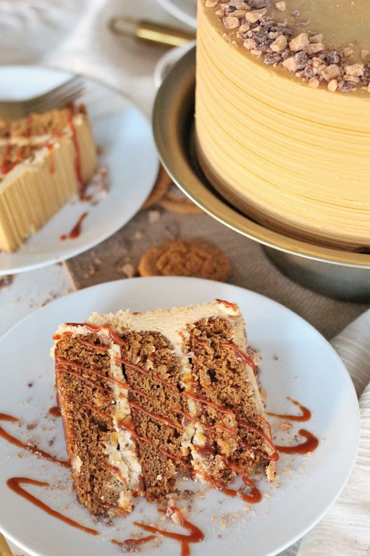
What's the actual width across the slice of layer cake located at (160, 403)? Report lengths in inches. approx. 4.2 in
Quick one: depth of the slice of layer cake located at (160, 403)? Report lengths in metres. approx. 0.495 m
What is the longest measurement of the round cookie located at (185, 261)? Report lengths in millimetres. approx. 58 mm
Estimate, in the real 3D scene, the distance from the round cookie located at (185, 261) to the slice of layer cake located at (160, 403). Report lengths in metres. approx. 0.129 m
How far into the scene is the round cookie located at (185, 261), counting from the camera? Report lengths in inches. approx. 23.5 in
